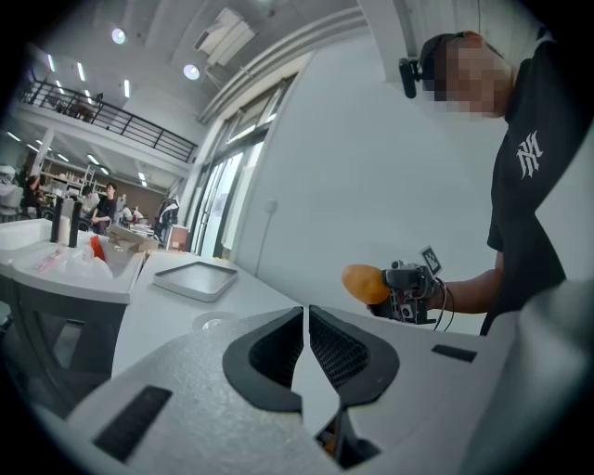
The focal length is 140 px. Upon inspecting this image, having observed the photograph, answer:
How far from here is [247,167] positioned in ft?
6.561

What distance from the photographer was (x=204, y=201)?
8.492ft

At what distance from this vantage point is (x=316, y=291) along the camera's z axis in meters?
0.691

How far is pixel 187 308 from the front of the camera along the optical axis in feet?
1.058

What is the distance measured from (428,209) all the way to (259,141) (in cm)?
243.9

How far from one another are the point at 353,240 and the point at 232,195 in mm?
1940

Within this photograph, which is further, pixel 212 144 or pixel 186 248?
pixel 212 144

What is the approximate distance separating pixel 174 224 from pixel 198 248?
1.263 m

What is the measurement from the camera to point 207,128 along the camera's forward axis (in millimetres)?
3701

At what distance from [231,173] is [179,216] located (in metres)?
2.239

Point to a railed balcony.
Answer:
[103, 116]

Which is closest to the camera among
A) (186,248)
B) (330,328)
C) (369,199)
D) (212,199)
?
(330,328)

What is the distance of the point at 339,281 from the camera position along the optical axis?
0.640 meters

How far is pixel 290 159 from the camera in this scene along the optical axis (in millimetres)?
993

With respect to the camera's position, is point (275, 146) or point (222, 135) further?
point (222, 135)

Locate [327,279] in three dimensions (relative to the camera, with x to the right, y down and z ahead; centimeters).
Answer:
(13.8, 21.3, 67.5)

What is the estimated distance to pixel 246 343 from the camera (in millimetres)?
59

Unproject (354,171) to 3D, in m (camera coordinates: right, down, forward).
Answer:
(0.299, -0.361, 0.697)
